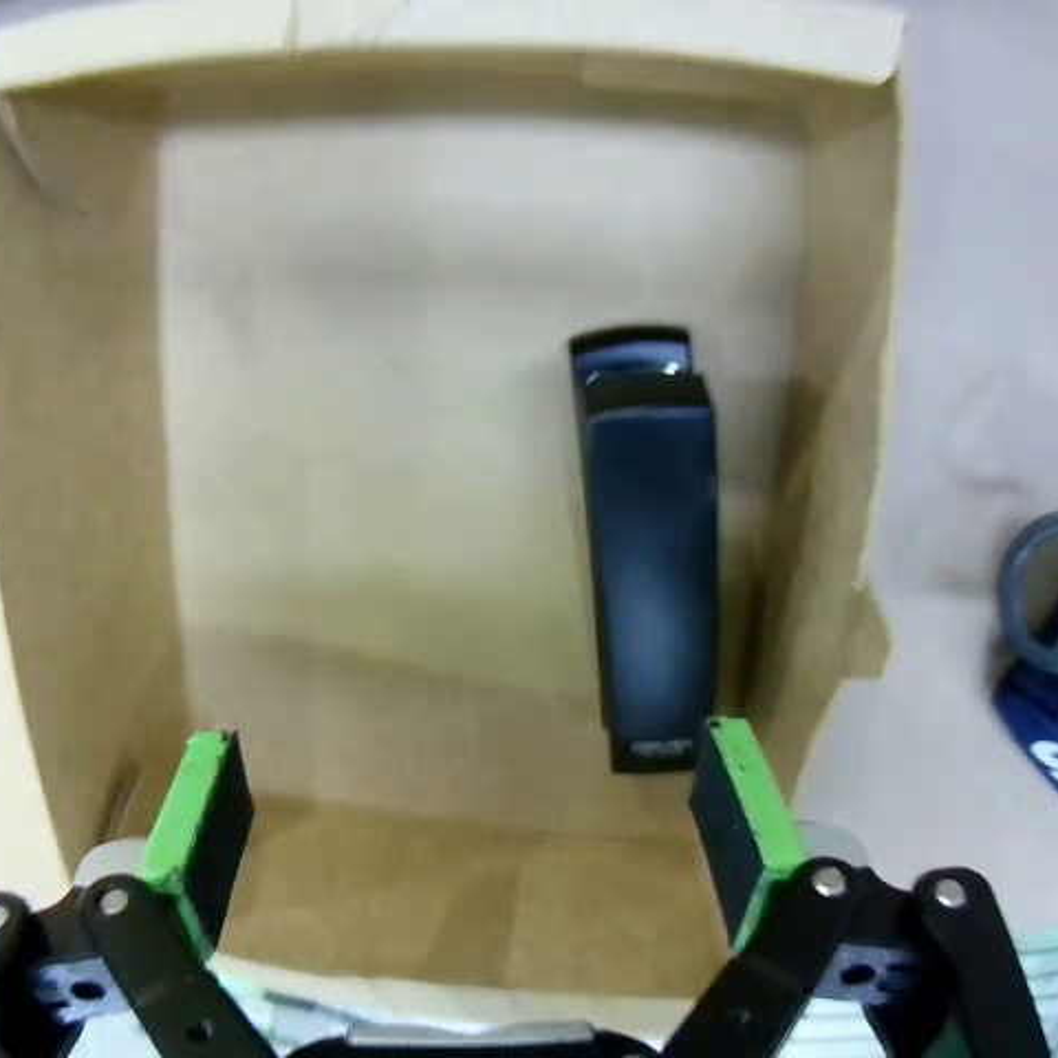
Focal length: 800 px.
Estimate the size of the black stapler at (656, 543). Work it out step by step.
True size ≈ 12.1 cm
Edges: (636, 327), (677, 770)
Apparent size = √((677 - 636)² + (770 - 327)²) = 445 px
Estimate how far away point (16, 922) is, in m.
0.093
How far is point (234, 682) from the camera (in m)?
0.265
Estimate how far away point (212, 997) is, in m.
0.083
